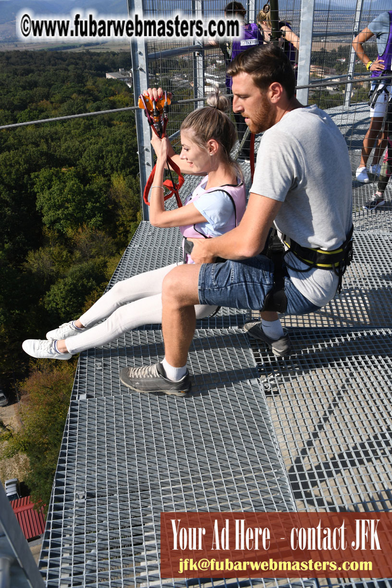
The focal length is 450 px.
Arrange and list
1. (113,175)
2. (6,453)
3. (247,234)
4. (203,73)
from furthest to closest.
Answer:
(113,175) → (6,453) → (203,73) → (247,234)

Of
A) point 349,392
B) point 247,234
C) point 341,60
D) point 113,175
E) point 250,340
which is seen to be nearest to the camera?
point 247,234

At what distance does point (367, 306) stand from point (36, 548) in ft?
70.1

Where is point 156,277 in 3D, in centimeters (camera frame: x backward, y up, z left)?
(-237, 9, 21)

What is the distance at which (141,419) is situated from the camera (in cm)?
210

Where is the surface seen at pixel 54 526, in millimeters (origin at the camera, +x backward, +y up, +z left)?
(-1674, -869, 531)

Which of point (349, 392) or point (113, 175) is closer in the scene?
point (349, 392)

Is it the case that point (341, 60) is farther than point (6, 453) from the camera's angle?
No

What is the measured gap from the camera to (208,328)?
8.86 feet

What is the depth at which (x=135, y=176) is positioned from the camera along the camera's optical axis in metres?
35.2

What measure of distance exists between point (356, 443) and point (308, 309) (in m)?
0.61

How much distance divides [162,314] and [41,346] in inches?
33.8

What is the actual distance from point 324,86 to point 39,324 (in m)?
23.9

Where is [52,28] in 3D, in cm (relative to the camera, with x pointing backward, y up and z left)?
(-496, 294, 160)

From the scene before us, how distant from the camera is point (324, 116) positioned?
177 cm

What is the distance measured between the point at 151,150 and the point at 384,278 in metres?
2.08

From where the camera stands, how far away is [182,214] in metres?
2.05

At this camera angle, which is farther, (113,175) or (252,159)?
(113,175)

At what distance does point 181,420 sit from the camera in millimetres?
2094

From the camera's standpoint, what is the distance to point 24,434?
2211 cm

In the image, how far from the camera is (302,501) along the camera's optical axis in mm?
1771

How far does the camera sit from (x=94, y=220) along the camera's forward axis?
31.1m

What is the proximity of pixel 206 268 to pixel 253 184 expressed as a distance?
1.42 ft
